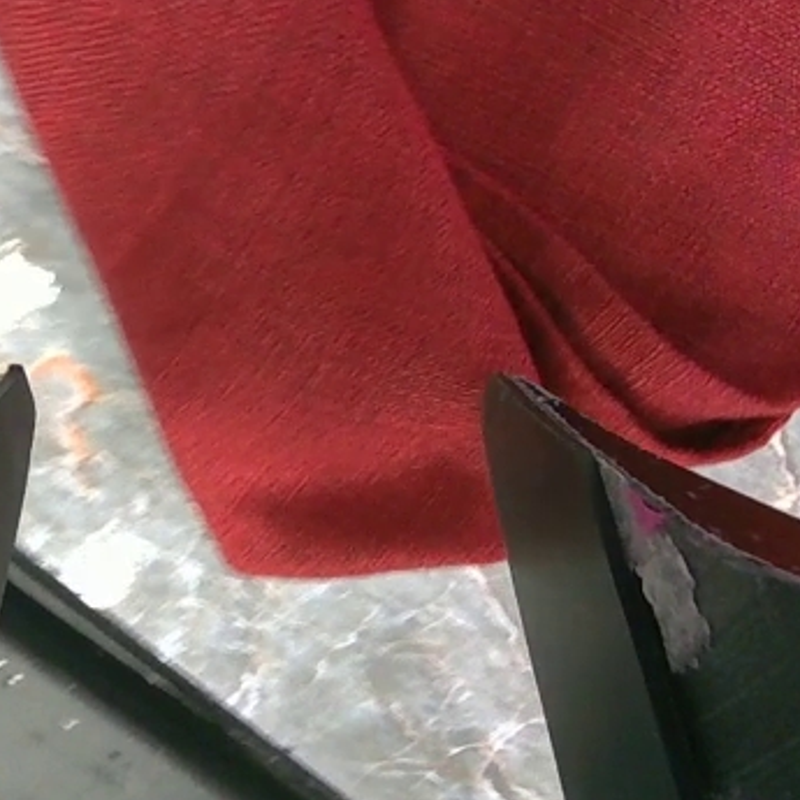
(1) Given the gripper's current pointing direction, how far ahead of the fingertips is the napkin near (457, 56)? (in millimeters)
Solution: 44mm
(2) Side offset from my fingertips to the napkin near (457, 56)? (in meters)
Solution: 0.034m to the right
